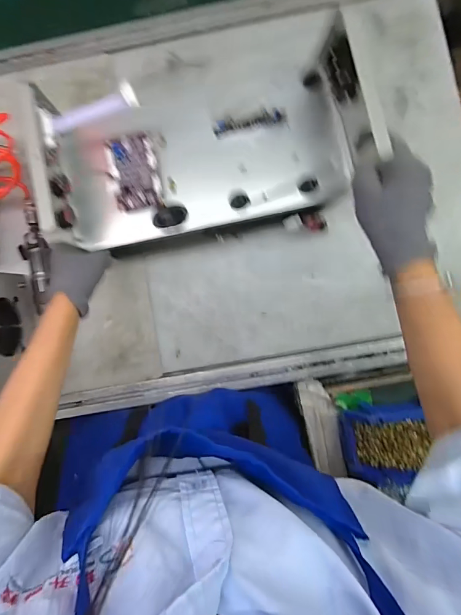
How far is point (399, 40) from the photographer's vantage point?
0.646m

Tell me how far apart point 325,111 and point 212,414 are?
43.2cm

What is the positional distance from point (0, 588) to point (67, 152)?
1.507 feet

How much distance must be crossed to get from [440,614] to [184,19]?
820mm

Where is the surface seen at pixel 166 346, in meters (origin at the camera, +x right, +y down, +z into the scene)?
(-0.116, 0.064, 0.655)

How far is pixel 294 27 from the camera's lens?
0.614 m

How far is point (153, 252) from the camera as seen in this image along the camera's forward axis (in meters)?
0.631

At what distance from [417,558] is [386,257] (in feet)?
0.806

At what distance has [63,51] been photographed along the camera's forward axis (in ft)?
2.033

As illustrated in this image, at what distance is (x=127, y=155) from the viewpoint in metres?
0.439

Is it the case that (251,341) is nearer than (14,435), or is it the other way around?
(14,435)

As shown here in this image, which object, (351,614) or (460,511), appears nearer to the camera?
(351,614)

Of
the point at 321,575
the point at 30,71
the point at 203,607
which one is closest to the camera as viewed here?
the point at 203,607

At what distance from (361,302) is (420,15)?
0.503 m

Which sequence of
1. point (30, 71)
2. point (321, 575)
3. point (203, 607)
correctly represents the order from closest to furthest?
point (203, 607) < point (321, 575) < point (30, 71)

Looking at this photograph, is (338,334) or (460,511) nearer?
(460,511)

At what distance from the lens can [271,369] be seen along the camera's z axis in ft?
2.210

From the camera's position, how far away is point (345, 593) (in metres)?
0.224

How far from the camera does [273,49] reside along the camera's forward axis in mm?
618

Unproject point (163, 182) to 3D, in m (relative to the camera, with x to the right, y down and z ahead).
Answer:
(-0.089, -0.166, 0.468)

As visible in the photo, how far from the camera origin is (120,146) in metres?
0.434

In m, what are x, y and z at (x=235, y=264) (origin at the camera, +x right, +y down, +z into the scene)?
(0.005, -0.078, 0.645)

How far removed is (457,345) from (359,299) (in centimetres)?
27.9
